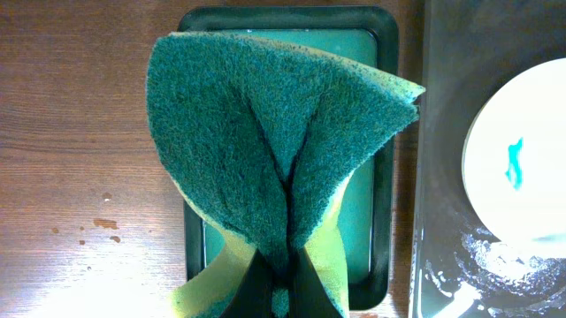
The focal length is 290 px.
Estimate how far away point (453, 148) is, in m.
0.29
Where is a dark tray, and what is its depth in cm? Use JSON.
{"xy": [268, 18], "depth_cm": 25.9}
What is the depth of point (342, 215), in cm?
29.4
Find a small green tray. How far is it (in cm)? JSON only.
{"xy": [352, 31], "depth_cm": 27.5}
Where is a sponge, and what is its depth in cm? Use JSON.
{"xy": [274, 114], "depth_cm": 7.9}
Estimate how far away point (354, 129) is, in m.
0.08
